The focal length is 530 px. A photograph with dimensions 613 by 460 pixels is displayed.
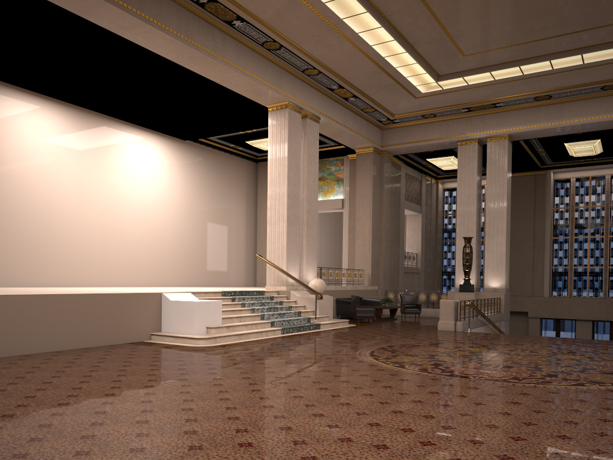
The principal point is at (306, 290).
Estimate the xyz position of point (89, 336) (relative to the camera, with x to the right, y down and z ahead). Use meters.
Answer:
(-3.91, 0.82, 9.50)

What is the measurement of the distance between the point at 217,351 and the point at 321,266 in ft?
62.9

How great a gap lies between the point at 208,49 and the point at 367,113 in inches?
316

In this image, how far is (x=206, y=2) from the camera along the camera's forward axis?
1139 cm

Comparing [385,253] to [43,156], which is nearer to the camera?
[43,156]

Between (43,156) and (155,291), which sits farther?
(43,156)

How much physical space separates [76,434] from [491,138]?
57.7 feet

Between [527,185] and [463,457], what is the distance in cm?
2289

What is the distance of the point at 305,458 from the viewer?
3.70m

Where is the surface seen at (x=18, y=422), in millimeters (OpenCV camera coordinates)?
(-2465, 1128, 4510)

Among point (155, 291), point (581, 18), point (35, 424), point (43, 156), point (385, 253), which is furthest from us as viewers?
point (385, 253)

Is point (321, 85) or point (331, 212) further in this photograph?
point (331, 212)

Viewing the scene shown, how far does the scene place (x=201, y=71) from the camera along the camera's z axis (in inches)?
509

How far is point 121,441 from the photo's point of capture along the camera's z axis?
403cm

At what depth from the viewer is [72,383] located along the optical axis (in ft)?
20.5

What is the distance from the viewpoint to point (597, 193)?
23105 mm

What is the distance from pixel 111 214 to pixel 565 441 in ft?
50.7

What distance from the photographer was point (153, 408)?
5.08m

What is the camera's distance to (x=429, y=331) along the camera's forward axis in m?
13.5

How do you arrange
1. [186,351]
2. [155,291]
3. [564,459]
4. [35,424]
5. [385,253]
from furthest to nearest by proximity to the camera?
[385,253]
[155,291]
[186,351]
[35,424]
[564,459]

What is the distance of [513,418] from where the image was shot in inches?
192

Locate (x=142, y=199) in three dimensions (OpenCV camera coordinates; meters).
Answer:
(-5.54, -3.06, 17.78)

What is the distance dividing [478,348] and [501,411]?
5197 millimetres
